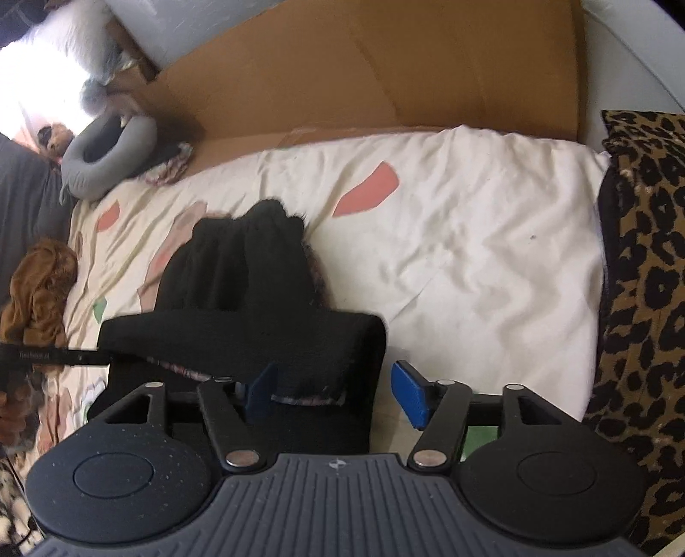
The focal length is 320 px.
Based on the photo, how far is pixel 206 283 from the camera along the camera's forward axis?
0.295m

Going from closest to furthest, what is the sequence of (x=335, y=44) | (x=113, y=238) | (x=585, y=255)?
(x=585, y=255) → (x=335, y=44) → (x=113, y=238)

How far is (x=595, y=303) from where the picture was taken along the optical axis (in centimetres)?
16.7

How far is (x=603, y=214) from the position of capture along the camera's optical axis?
17.6 cm

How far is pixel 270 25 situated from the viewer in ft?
1.004

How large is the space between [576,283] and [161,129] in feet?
2.842

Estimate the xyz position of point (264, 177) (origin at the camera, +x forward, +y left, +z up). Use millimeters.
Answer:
(407, 105, 160)

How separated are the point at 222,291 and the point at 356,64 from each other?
306mm

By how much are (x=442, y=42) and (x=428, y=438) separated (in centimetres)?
33.4

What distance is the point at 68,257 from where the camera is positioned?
55.3 cm

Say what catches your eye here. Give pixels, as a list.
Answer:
- leopard-print cloth (647,257)

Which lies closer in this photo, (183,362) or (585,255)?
(585,255)

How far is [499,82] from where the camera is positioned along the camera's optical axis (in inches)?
9.43

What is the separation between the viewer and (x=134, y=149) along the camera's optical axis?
55.0 cm

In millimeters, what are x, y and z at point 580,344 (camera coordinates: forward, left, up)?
(163, -156, -33)

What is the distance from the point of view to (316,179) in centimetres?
36.0

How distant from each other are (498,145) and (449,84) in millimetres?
94

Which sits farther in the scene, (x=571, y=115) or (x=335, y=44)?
(x=335, y=44)
